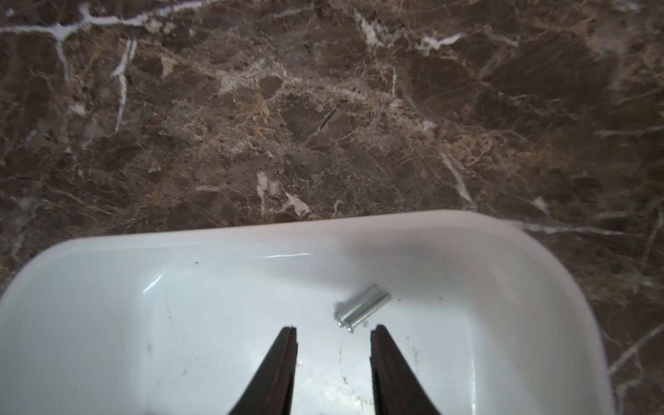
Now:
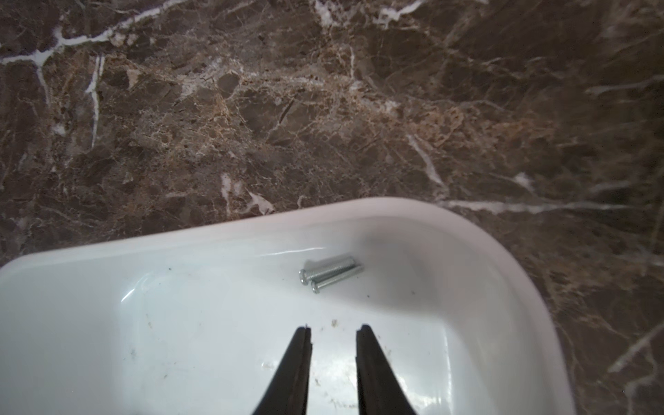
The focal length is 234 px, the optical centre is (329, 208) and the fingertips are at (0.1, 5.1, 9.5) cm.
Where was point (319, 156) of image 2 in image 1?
[358, 165]
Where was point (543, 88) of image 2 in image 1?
[561, 126]
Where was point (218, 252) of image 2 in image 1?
[250, 249]
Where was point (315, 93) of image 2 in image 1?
[357, 105]
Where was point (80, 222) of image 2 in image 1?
[96, 208]
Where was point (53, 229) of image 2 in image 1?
[63, 212]
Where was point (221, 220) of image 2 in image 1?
[254, 218]
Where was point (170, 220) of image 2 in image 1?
[199, 214]
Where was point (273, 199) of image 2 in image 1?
[309, 201]
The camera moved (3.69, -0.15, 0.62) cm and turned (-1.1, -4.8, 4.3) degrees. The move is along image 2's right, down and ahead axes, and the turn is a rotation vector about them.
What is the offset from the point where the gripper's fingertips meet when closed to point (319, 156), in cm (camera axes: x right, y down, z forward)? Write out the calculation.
Match in image 1: (358, 165)
Lens distortion: small
Corrected for the turn = (358, 165) rotated by (1.1, 4.8, -4.3) degrees = (375, 157)
Shift in x = 375 − 319 = 56 px
Pixels from centre = 375 − 329 = 46 px
Depth = (focal length × move right − pixels from centre × move ahead) / shift = (234 × 3.69 − 46 × 0.62) / 56 = (863.46 − 28.52) / 56 = 834.94 / 56 = 14.9 cm
Right of the camera ≈ -0.6 cm
Down from the camera ≈ -3.0 cm
From the fingertips = (right, down, depth) − fingertips = (-0.6, -3.0, 14.9) − (0.1, 5.1, 9.5) = (-0.7, -8.1, 5.4) cm
Between the fingers? no
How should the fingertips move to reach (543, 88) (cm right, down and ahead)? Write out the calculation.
Match in image 1: (561, 126)
Lens distortion: small
Corrected for the turn = (561, 126) rotated by (1.1, 4.8, -4.3) degrees = (598, 93)
Shift in x = 598 − 543 = 55 px
Pixels from centre = 598 − 329 = 269 px
Depth = (focal length × move right − pixels from centre × move ahead) / shift = (234 × 3.69 − 269 × 0.62) / 55 = (863.46 − 166.78) / 55 = 696.68 / 55 = 12.7 cm
Right of the camera ≈ 11.7 cm
Down from the camera ≈ -6.1 cm
From the fingertips = (right, down, depth) − fingertips = (11.7, -6.1, 12.7) − (0.1, 5.1, 9.5) = (11.6, -11.2, 3.2) cm
Between the fingers? no
